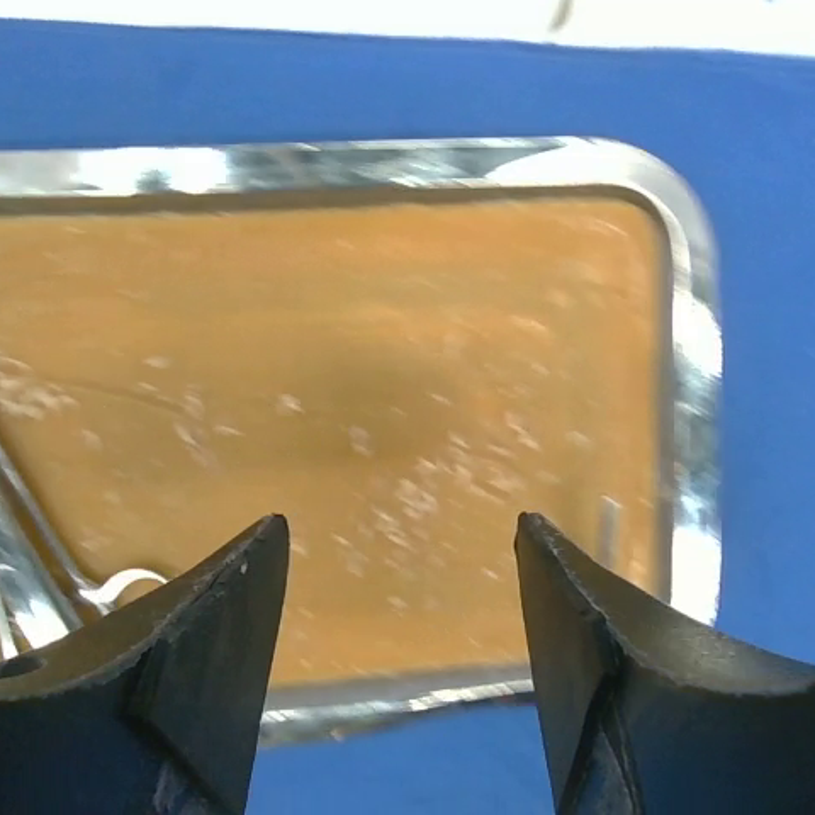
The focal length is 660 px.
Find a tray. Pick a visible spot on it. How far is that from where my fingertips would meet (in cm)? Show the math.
Where the fingertips would meet: pixel (403, 522), depth ~ 14.8 cm
Tray: pixel (219, 221), depth ~ 19.4 cm
Forward = object depth - fingertip depth = 19.4 - 14.8 = 4.6 cm
Right of the fingertips ~ -5.7 cm
Down from the fingertips ~ -8.1 cm
Total distance = sqrt(forward**2 + right**2 + down**2) = sqrt(4.6**2 + (-5.7)**2 + (-8.1)**2) = 10.9 cm
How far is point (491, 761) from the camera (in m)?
0.24
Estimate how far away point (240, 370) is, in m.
0.20
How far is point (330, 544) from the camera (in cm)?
21.5
